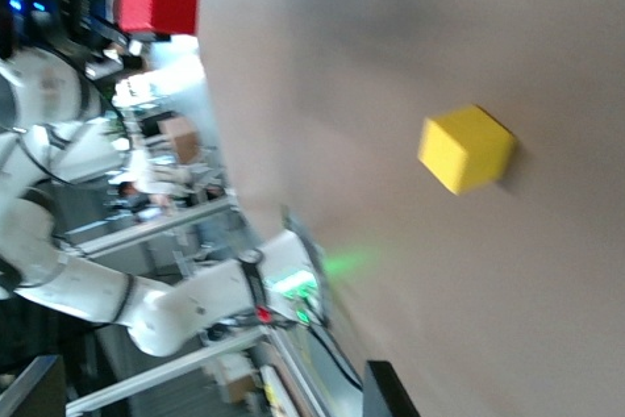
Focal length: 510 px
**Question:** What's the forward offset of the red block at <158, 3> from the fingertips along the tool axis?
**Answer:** 11.2 in.

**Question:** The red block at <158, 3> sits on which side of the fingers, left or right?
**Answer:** Left.

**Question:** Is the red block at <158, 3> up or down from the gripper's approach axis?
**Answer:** Up.

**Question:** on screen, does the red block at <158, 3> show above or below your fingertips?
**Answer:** Above.

